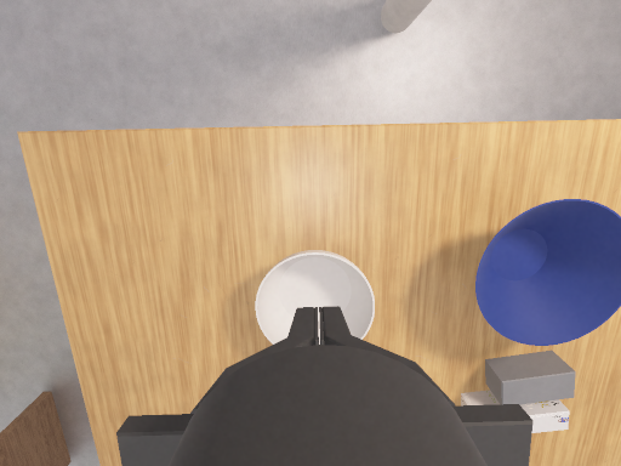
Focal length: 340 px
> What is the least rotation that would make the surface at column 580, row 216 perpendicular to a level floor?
About 35 degrees
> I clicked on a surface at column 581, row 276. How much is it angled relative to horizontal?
About 54 degrees
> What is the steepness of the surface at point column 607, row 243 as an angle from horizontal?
About 55 degrees
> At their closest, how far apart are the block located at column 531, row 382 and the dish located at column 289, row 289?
About 164 mm
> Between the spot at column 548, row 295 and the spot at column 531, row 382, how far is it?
About 100 mm
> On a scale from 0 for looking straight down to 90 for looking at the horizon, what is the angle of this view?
About 16 degrees
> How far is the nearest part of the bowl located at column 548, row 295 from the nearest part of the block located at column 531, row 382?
About 61 mm
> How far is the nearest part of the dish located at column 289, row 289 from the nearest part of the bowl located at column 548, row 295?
About 95 mm
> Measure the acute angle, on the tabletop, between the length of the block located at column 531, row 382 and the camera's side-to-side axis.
About 10 degrees
